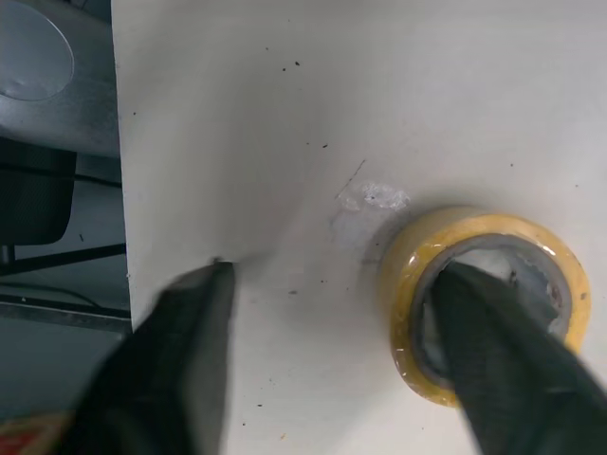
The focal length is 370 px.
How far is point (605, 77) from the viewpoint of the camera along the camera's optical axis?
3.59 inches

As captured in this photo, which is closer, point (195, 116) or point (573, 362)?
point (573, 362)

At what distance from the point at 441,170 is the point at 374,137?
0.76 inches

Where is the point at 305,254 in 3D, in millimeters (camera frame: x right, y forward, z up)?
(1, 101, -6)

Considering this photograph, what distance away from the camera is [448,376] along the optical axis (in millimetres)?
93

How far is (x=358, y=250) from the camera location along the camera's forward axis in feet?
0.328

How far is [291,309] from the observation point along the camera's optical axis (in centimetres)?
10.4

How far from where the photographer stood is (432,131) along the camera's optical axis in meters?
0.095

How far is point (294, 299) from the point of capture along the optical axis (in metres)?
0.103

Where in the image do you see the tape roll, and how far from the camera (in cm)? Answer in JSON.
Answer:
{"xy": [400, 312], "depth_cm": 8.9}

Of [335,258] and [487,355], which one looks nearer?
[487,355]

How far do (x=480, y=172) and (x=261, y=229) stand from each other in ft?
0.194

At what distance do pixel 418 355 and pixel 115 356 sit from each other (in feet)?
0.220

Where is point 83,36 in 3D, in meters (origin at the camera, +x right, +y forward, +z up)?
(-0.135, 0.228, 0.121)

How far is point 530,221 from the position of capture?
3.43 inches

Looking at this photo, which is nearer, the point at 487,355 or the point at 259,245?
the point at 487,355

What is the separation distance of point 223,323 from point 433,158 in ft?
0.222

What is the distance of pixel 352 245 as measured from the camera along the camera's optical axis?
0.100 m
